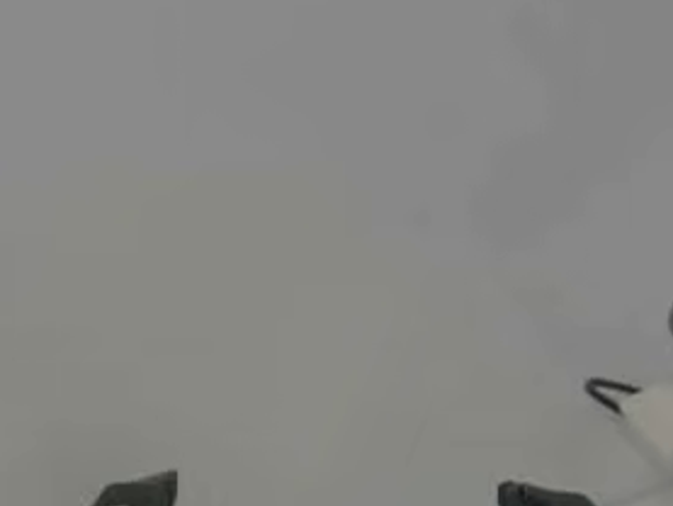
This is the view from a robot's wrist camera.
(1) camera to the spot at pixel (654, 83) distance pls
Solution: The range from the camera to the spot at pixel (654, 83) is 671 millimeters.
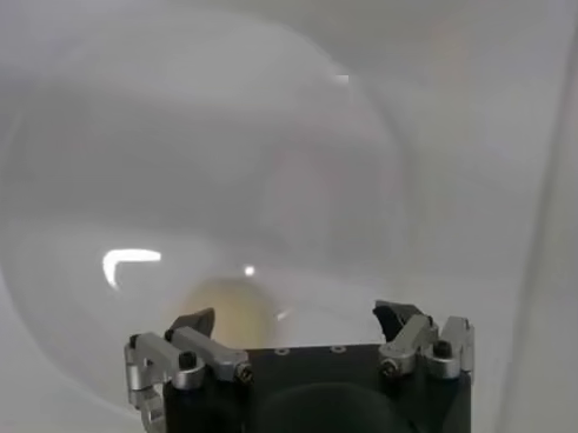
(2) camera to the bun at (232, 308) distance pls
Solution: The range from the camera to the bun at (232, 308) is 322 millimeters.
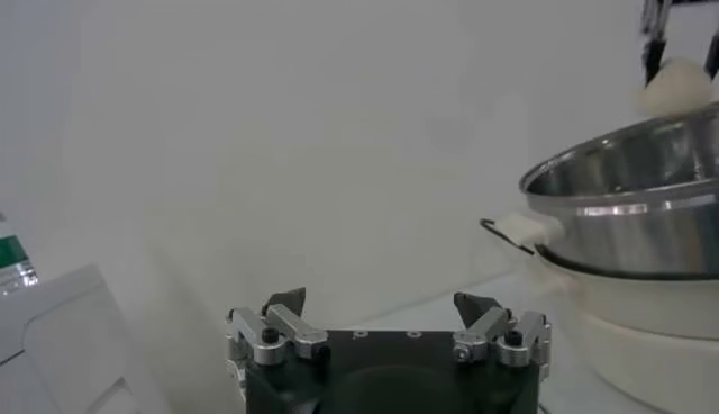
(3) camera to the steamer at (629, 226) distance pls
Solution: The range from the camera to the steamer at (629, 226) is 284 millimeters.
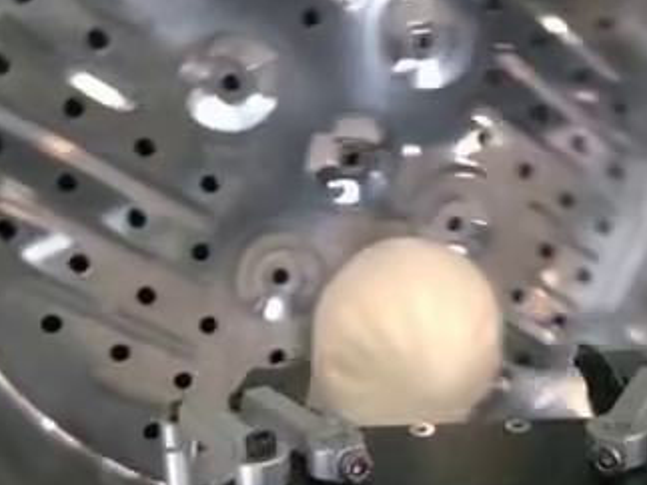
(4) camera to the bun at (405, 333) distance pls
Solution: The range from the camera to the bun at (405, 333) is 236 millimeters.
